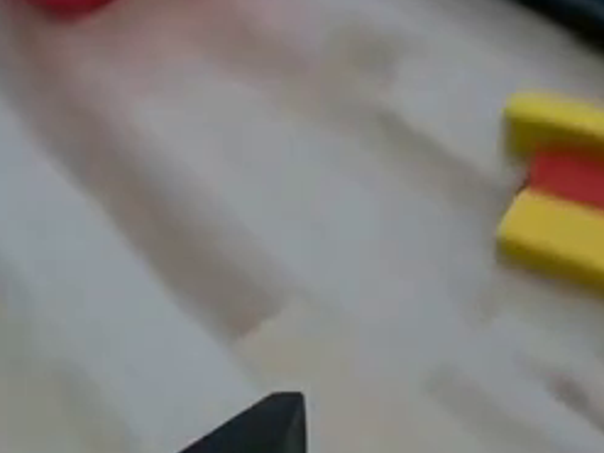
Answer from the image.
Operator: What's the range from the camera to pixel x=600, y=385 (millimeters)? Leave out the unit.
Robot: 263
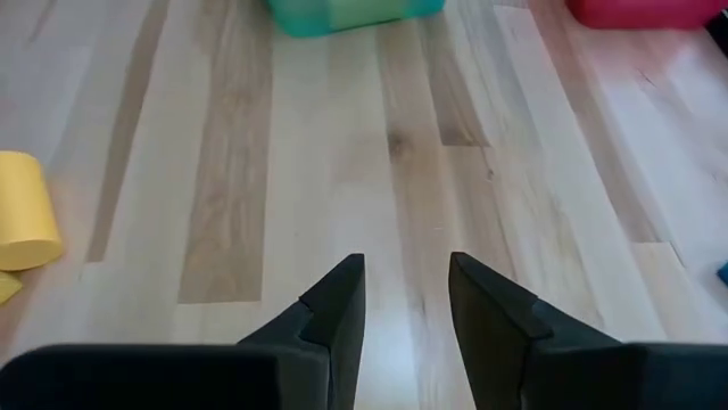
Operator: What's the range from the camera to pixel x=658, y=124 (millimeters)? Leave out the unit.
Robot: 342
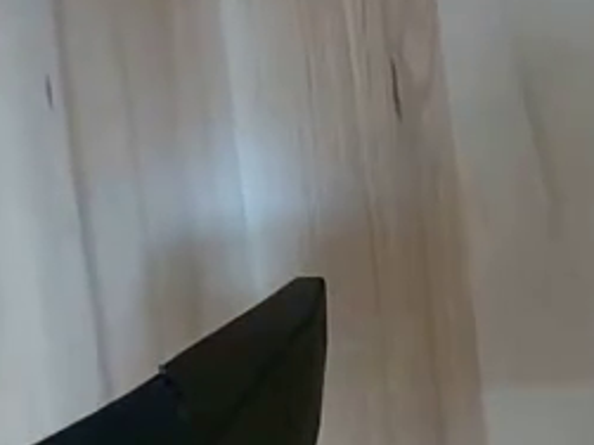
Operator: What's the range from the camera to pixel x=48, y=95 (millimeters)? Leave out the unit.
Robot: 162
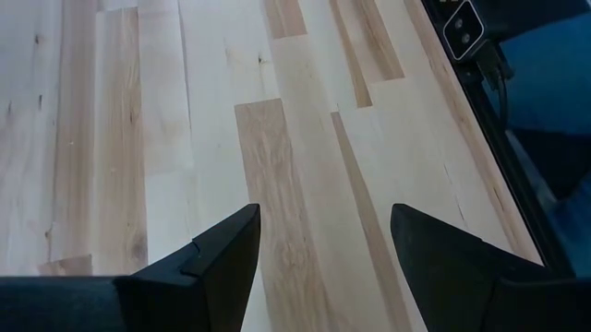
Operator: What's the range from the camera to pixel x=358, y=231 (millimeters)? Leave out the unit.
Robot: 253
